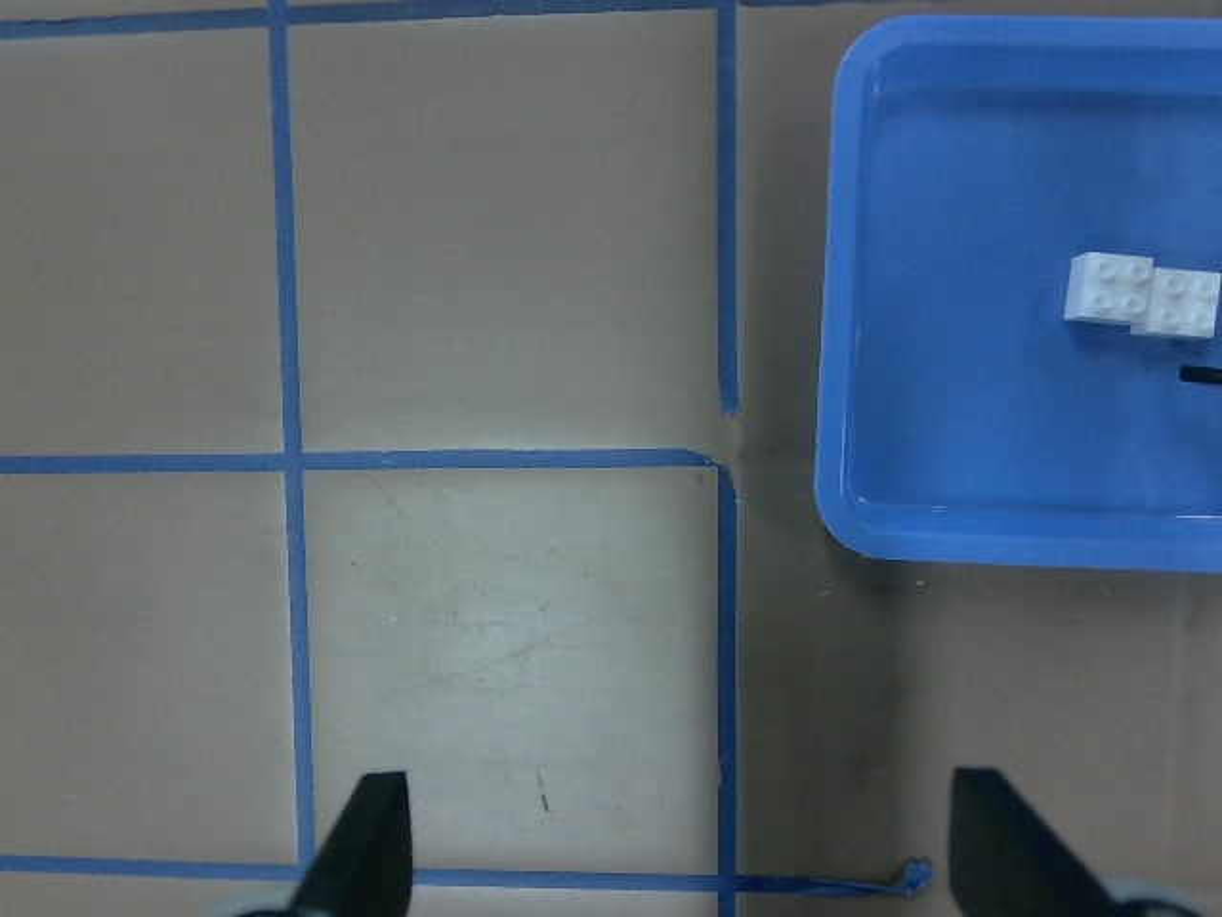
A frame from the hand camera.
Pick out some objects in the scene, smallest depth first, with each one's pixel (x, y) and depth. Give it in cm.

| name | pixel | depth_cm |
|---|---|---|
| white toy brick | [1184, 304] | 43.9 |
| white toy brick | [1104, 287] | 44.1 |
| blue plastic tray | [961, 415] | 47.0 |

